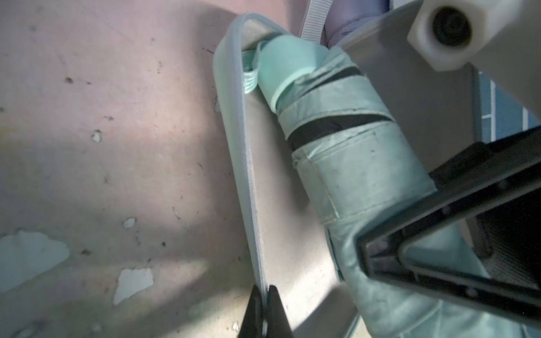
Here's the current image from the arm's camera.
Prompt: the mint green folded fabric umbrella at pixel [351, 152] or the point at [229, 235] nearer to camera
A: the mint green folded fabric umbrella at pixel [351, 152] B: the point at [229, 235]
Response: A

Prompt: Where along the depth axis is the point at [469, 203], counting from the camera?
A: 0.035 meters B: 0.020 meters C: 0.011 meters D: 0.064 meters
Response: D

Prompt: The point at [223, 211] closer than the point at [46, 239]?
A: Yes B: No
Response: B

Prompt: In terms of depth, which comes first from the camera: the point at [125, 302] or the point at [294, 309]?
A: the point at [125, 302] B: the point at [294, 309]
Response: A

